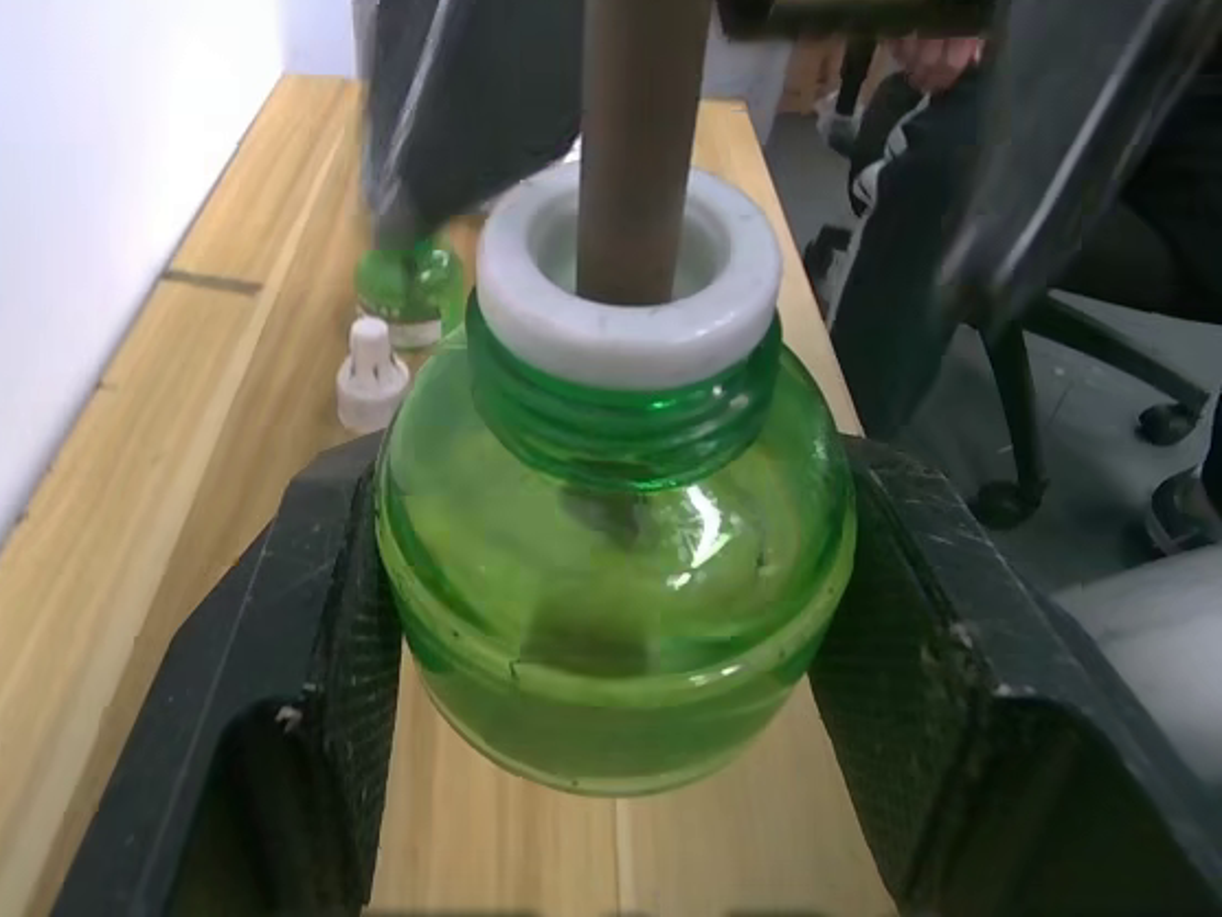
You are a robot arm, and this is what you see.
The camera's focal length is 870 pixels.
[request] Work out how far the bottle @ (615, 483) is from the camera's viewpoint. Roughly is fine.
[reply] About 6 centimetres from the camera.
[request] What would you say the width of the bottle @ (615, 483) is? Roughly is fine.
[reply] I'd say 4 centimetres.
